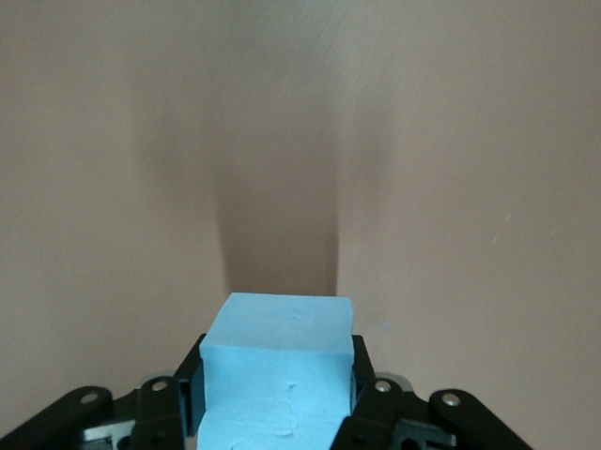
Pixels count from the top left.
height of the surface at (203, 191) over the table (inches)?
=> about 0.0 inches
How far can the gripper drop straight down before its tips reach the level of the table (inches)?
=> about 2.5 inches
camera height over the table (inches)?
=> about 8.4 inches
